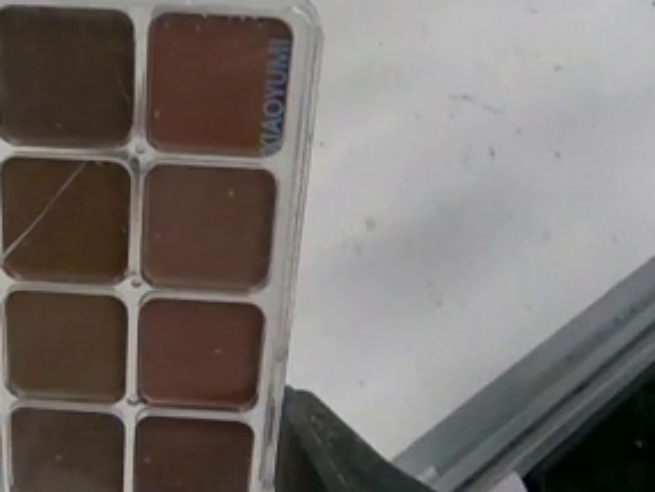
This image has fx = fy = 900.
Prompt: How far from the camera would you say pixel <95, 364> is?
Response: Somewhere near 0.121 m.

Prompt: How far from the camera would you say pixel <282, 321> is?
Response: Somewhere near 0.126 m.

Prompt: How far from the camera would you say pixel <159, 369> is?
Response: Somewhere near 0.123 m.

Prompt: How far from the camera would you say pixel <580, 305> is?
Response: Somewhere near 0.552 m.

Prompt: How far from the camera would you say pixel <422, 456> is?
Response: Somewhere near 0.466 m.

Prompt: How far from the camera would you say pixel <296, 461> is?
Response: Somewhere near 0.124 m.

